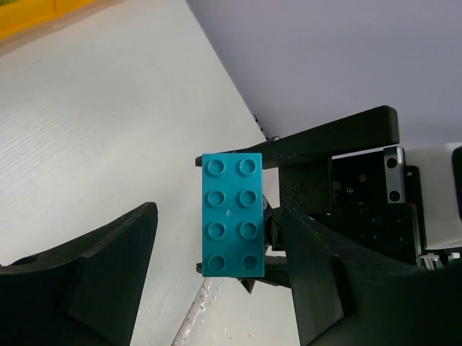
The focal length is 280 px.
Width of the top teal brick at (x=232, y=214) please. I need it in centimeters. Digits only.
3.3
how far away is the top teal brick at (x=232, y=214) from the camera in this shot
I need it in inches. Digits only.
6.0
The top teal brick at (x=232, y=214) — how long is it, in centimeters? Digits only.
6.6
